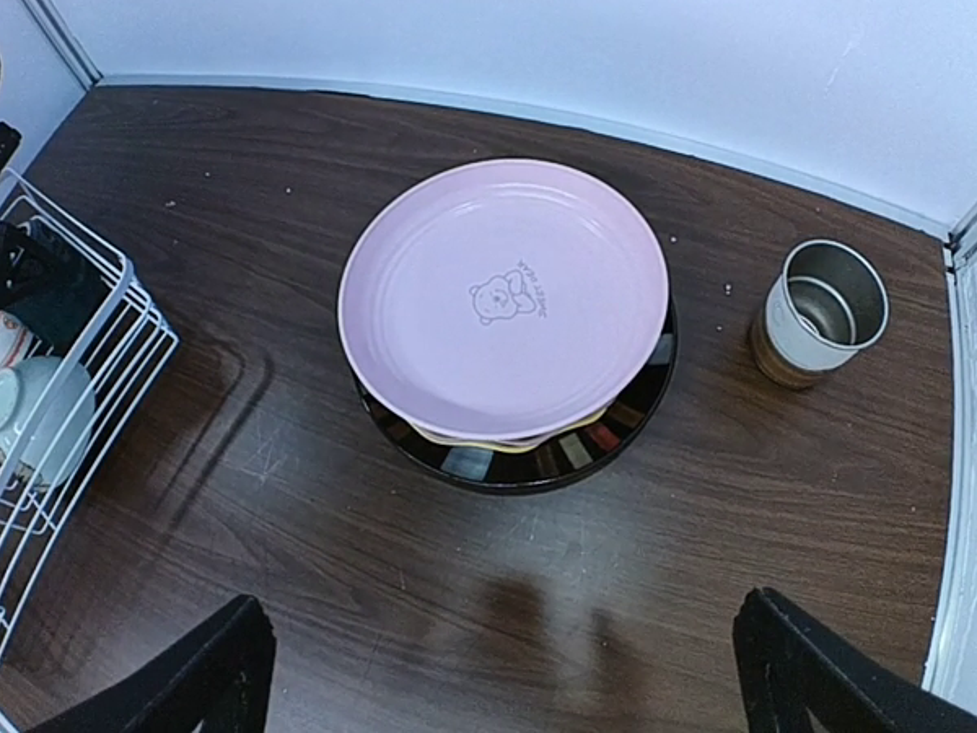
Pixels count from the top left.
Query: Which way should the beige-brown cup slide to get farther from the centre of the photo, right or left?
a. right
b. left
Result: a
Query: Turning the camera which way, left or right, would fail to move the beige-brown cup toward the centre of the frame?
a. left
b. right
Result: a
